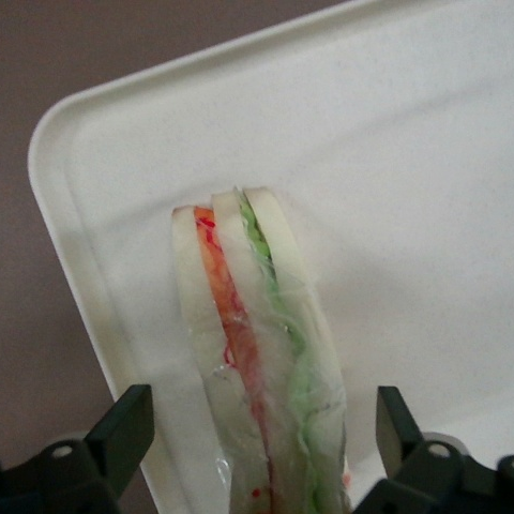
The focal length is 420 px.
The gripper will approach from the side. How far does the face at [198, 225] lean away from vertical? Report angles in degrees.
44 degrees

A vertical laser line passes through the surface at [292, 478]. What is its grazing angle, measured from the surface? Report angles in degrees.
78 degrees

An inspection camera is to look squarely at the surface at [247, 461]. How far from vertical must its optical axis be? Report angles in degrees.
20 degrees

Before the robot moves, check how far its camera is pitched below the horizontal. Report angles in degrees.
79 degrees

